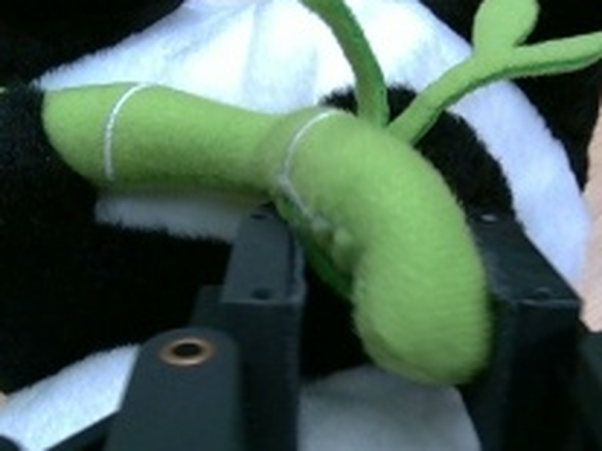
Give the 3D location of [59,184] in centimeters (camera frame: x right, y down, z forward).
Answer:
(-4.7, -0.8, 12.3)

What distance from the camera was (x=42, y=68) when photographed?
0.448ft

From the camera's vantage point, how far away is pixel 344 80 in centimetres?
12.7

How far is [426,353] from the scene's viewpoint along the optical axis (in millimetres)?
82

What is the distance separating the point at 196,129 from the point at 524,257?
0.059 meters

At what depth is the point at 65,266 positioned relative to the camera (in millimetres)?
117

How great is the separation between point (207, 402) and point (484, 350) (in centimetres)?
3.9

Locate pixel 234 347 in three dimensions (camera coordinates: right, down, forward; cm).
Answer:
(-0.8, 1.4, 7.4)

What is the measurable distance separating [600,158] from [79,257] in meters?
0.207

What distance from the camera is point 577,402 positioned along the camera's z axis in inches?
2.88

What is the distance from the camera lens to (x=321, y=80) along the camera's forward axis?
4.98 inches

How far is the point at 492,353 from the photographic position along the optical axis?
0.269 feet

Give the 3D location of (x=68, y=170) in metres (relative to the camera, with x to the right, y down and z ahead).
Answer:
(-0.045, -0.011, 0.123)

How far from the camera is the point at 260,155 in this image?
0.320 ft

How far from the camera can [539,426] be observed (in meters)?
0.080
